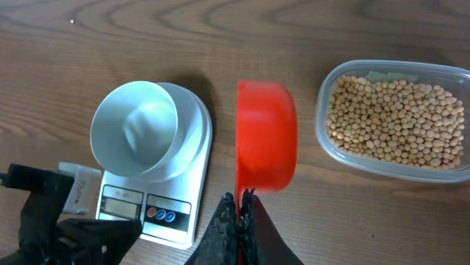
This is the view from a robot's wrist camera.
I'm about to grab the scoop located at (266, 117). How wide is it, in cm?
2.6 cm

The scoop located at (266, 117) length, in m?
0.053 m

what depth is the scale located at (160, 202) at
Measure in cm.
32.5 cm

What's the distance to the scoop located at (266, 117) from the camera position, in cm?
10.4 cm

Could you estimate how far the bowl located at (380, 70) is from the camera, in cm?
26.0 cm

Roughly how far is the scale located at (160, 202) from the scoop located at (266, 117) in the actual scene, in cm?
26.9 cm

